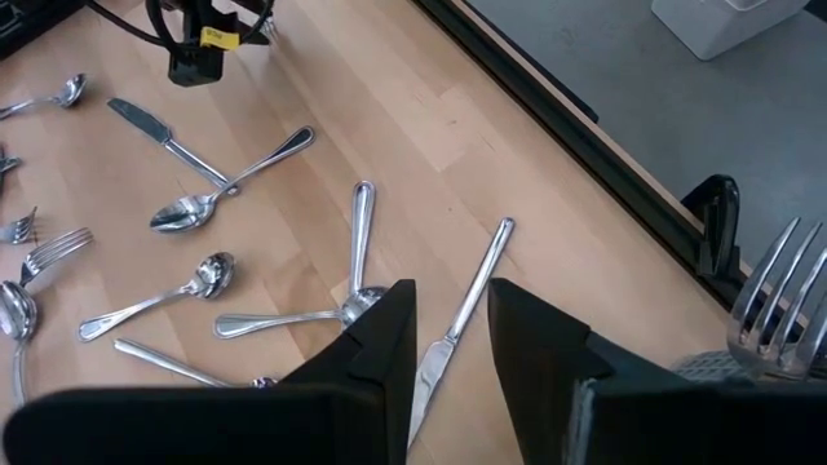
(1) Suppose a haze effect is added that grows stronger toward the bottom of the picture; which of the spoon near x=188, y=213 or the knife near x=441, y=350 looks hazier?
a. the knife
b. the spoon
Solution: a
(2) If you extend the line from the knife near x=441, y=350 through the spoon near x=188, y=213 beyond the spoon near x=188, y=213, does it keep heading left or right horizontally?
a. right
b. left
Solution: b
(3) If paint floods the photo upward from the bottom, does the spoon near x=188, y=213 stay clear of it longer than the knife near x=441, y=350?
a. yes
b. no
Solution: a
(4) Starting at the spoon near x=188, y=213 in the picture, which direction, left or right, leads horizontally to the knife near x=441, y=350?
a. left
b. right
Solution: b
